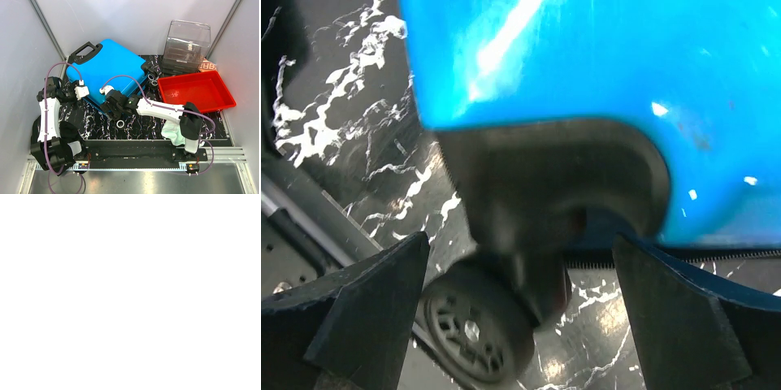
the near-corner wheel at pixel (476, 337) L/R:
left
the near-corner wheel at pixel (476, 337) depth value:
136 mm
